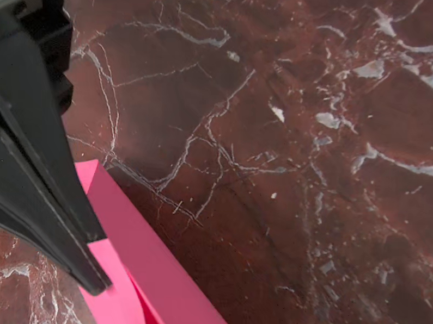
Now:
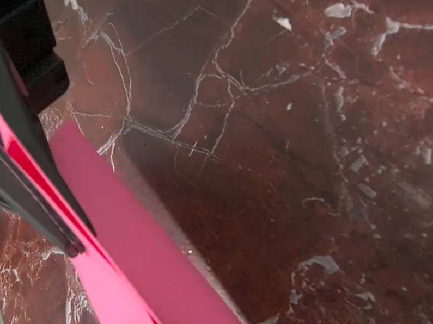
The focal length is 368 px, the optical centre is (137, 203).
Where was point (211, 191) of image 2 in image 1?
[191, 254]
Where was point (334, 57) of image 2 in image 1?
[318, 163]
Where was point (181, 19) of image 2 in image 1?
[177, 70]
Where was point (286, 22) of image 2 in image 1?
[279, 113]
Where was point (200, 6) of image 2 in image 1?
[198, 64]
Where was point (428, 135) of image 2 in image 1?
[386, 259]
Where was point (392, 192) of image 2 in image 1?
[352, 300]
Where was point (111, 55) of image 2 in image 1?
[98, 80]
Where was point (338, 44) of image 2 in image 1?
[323, 152]
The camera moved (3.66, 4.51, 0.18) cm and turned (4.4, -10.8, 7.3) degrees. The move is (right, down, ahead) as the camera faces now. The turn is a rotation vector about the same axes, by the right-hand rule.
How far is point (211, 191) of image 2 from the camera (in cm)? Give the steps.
Match in image 1: (191, 254)
Lens distortion: small
With the camera's turn undone = (191, 254) rotated by (-4.4, 10.8, -7.3) degrees = (274, 274)
Shift in y = 274 - 191 = 83 px
Pixels from centre = 274 - 203 = 71 px
Depth = (focal length · move down - pixels from centre · move ahead) / shift = (368 · 4.51 - 71 · 0.18) / 83 = (1659.68 - 12.78) / 83 = 1646.9 / 83 = 19.8 cm
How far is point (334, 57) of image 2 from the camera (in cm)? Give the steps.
Match in image 1: (318, 163)
Lens distortion: small, but non-square pixels can throw off triangulation
Estimated depth ≈ 17.7 cm
